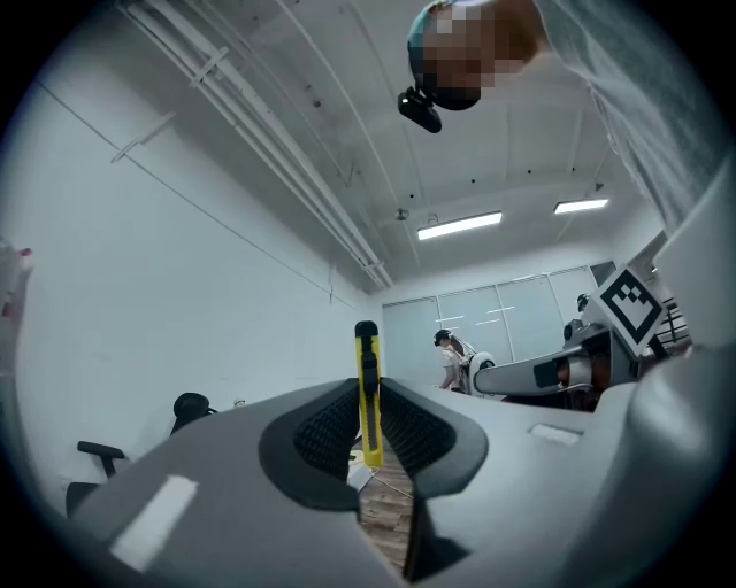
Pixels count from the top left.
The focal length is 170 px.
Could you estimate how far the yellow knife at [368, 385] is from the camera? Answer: ~10.2 cm
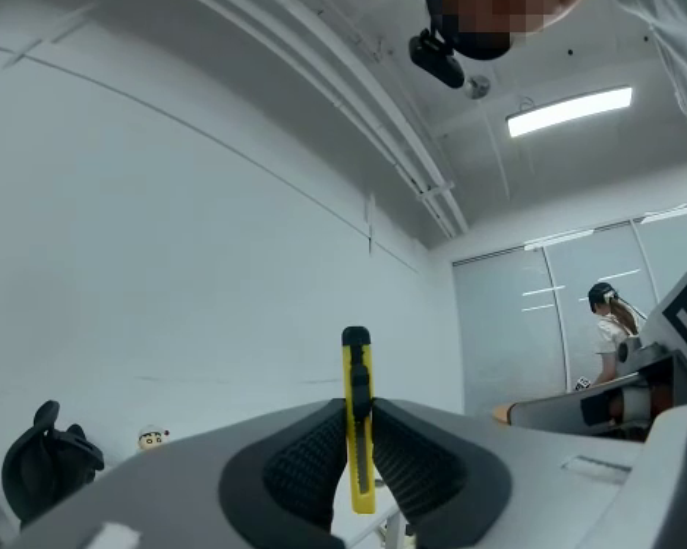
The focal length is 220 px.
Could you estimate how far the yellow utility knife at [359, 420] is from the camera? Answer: ~9.9 cm
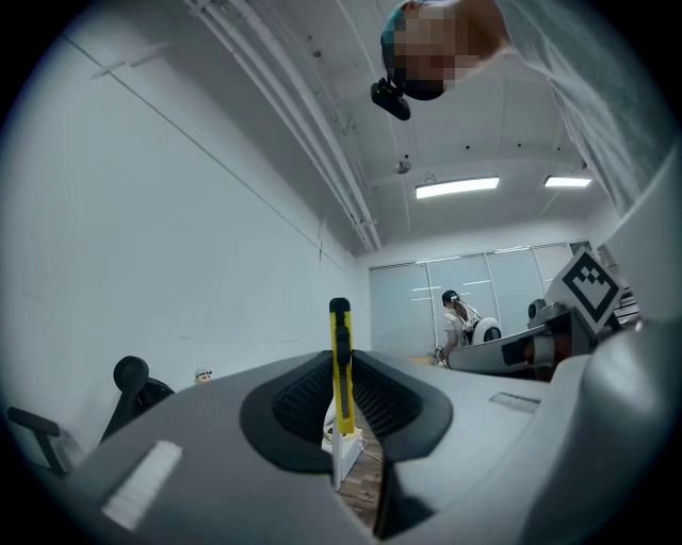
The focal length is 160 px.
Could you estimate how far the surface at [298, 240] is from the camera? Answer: ~161.4 cm
